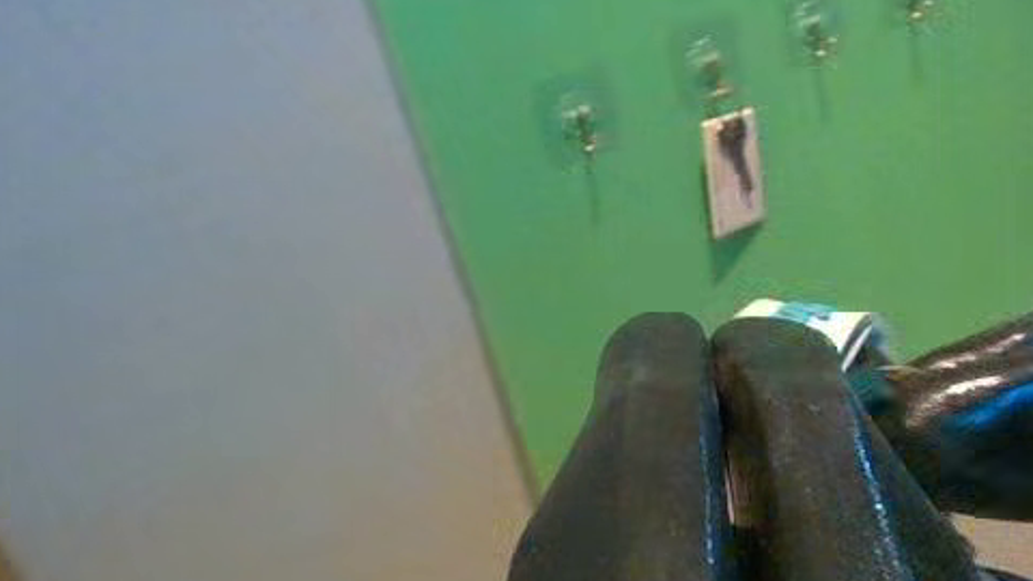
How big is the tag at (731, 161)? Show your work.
Physical span: about 7.9 cm
Endpoints: (727, 115), (739, 228)
Span in the image = sqrt((739 - 727)^2 + (228 - 115)^2) = 114 px
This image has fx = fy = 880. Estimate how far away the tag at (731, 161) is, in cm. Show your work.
Depth = focal length * physical span / span in the image = 880 * 7.9 / 114 = 61.0 cm
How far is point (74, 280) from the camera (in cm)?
44.1
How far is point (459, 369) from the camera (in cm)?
56.4
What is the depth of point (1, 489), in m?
0.453
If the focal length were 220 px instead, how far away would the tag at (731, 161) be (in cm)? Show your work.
Depth = focal length * physical span / span in the image = 220 * 7.9 / 114 = 15.2 cm
